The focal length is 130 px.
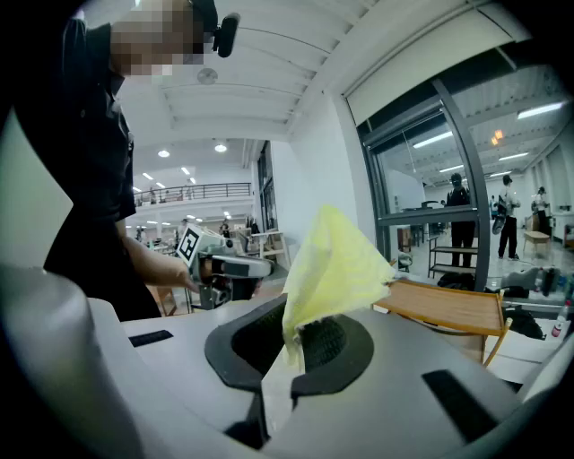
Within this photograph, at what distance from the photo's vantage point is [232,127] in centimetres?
170.6

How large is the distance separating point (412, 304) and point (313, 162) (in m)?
1.714

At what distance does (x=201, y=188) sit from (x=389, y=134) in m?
7.771

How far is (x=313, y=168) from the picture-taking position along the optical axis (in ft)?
5.440

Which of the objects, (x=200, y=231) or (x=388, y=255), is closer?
(x=200, y=231)

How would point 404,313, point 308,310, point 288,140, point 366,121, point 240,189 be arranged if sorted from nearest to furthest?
point 308,310
point 404,313
point 366,121
point 288,140
point 240,189

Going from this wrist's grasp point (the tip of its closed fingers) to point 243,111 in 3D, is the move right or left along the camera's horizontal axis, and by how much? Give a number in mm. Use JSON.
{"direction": "left", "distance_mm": 763}

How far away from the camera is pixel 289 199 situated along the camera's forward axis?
8.173 feet

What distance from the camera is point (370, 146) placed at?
114.0 cm

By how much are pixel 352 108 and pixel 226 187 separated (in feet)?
22.535

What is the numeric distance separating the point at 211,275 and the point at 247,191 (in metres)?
7.443

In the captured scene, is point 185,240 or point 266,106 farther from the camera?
point 266,106

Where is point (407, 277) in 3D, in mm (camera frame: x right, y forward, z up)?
(1255, 1199, -548)

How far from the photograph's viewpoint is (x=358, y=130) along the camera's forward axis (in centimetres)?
118.6

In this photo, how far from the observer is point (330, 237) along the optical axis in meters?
0.103

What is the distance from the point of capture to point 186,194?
5802mm

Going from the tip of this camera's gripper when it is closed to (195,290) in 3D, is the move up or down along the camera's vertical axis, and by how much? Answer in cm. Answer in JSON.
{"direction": "down", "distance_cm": 7.2}

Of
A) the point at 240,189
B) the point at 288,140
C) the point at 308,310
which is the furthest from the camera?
the point at 240,189

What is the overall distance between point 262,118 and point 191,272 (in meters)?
2.519

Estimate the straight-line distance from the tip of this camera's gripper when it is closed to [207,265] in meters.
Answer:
0.185

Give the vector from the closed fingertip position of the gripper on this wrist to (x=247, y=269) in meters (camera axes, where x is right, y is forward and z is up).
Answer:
(-0.067, 0.099, -0.013)

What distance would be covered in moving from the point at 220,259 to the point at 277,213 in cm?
303.5

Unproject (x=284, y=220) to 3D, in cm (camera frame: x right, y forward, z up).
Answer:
(-20.0, 278.7, 16.8)

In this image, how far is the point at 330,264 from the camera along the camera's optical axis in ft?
0.328

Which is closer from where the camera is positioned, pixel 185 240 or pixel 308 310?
pixel 308 310

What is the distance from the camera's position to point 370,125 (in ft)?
3.612

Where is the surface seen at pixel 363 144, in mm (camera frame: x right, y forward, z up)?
(711, 1179, 860)
